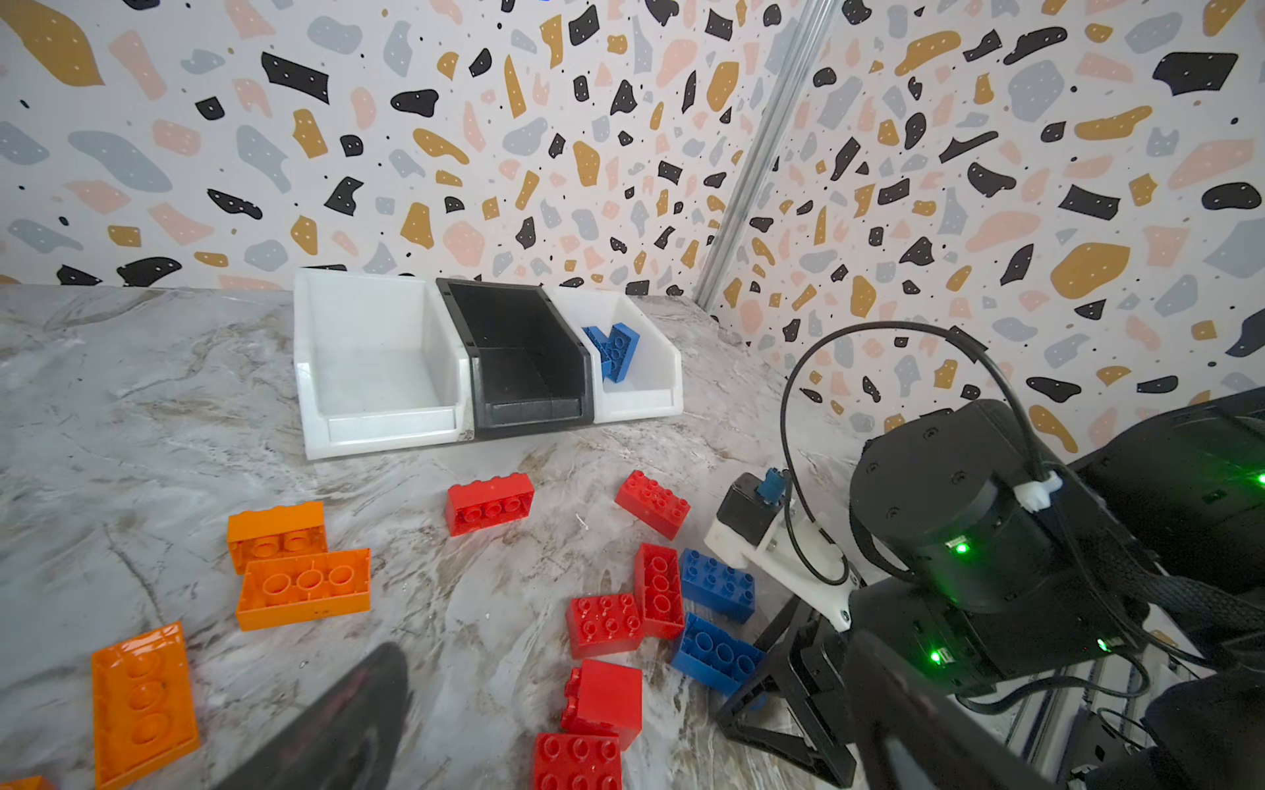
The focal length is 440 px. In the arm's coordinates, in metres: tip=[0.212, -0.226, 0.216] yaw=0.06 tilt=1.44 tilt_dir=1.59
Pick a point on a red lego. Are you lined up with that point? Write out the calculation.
Red lego: pixel (643, 498)
Where the gripper would land if lowered vertically: below the picture
Gap right in the picture ≈ 0.081 m
Gap up in the picture ≈ 0.247 m
Picture right, in the arm's axes = (cos(yaw), sin(yaw)) = (cos(0.06), sin(0.06)) = (0.998, 0.060)
Picture up, in the arm's axes = (-sin(yaw), cos(yaw)) = (-0.060, 0.998)
Move = gap right * picture right + gap up * picture up = 0.081 * (0.998, 0.060) + 0.247 * (-0.060, 0.998) = (0.066, 0.251) m
New position = tip + move = (0.212, -0.226) + (0.066, 0.251) = (0.278, 0.025) m
Distance to move = sqrt(0.066^2 + 0.251^2) = 0.260 m
Lined up (within 0.02 m)? 0.260 >= 0.02, so no
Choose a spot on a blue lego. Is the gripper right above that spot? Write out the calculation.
Blue lego: pixel (722, 588)
Where the gripper would land if lowered vertically: below the picture
Gap right in the picture ≈ 0.146 m
Gap up in the picture ≈ 0.174 m
Picture right, in the arm's axes = (cos(yaw), sin(yaw)) = (cos(0.06), sin(0.06)) = (0.998, 0.060)
Picture up, in the arm's axes = (-sin(yaw), cos(yaw)) = (-0.060, 0.998)
Move = gap right * picture right + gap up * picture up = 0.146 * (0.998, 0.060) + 0.174 * (-0.060, 0.998) = (0.135, 0.182) m
New position = tip + move = (0.212, -0.226) + (0.135, 0.182) = (0.347, -0.044) m
Distance to move = sqrt(0.135^2 + 0.182^2) = 0.227 m
Lined up (within 0.02 m)? 0.227 >= 0.02, so no
